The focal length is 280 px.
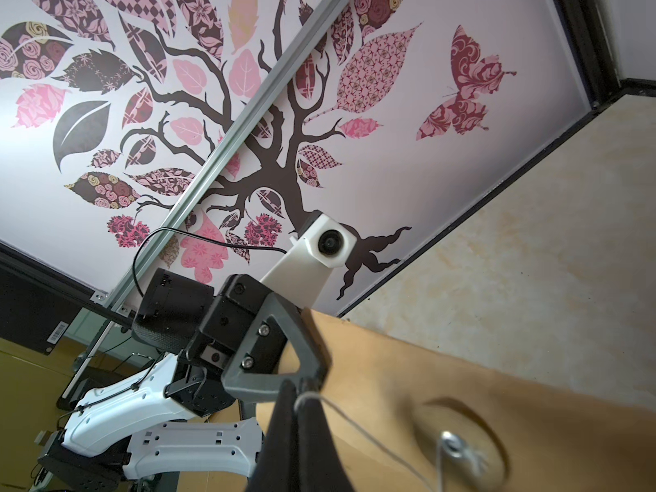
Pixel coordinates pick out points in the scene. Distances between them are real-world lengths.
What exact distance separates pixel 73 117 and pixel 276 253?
0.452 meters

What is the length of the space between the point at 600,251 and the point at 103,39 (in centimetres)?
78.8

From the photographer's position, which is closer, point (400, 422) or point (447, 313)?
point (400, 422)

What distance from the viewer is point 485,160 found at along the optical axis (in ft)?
2.054

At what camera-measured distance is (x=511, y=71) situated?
54.1 cm

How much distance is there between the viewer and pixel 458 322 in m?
0.501

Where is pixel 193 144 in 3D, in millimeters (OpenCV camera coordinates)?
(-257, -179, 491)

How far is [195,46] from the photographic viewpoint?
0.415 m

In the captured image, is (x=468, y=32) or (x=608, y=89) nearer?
(x=468, y=32)

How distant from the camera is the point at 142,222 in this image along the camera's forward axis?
1.797 feet

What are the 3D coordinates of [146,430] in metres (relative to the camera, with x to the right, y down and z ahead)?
(-0.275, 0.259, 0.392)

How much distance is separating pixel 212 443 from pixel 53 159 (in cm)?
54.7

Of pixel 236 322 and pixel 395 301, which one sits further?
pixel 395 301

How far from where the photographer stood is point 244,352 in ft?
0.586

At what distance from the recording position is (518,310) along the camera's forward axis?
1.478 ft

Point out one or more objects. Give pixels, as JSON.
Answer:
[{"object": "round metal fastener", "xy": [450, 440]}]

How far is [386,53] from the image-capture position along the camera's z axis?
482 millimetres

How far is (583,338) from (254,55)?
0.598m
